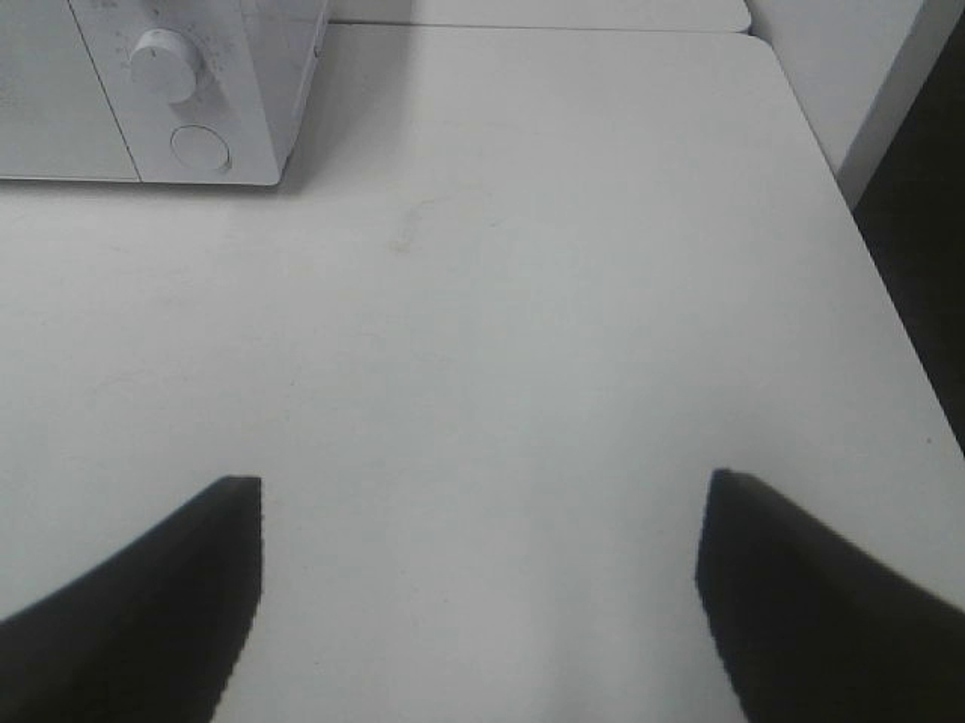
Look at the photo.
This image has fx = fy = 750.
how far ahead of the gripper tips is the button @ (199, 146) along its axis
(a) 39.7 cm
(b) 65.1 cm
=> a
I need to point straight at the button @ (199, 146). How much left/right, how much up/down?
(a) right 17.3 cm; up 0.9 cm
(b) left 17.3 cm; up 0.9 cm
=> b
